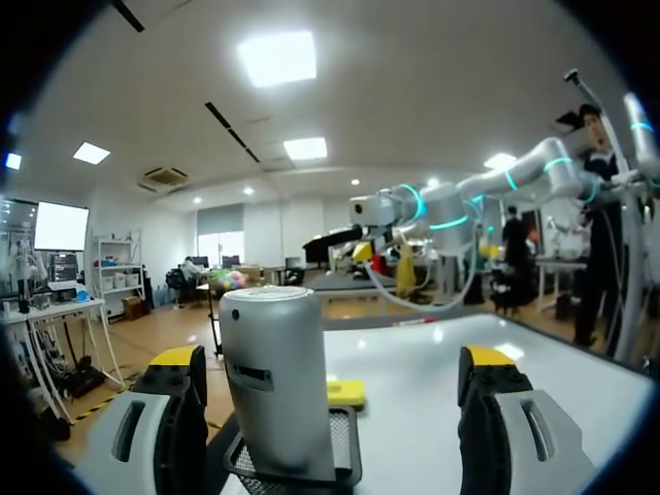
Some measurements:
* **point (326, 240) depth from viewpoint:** 0.49 m
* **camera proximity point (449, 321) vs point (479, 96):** point (449, 321)
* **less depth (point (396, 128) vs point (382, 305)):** point (382, 305)
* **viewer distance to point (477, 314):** 0.59 m
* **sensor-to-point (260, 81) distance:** 1.44 m
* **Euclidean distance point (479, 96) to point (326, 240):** 2.67 m
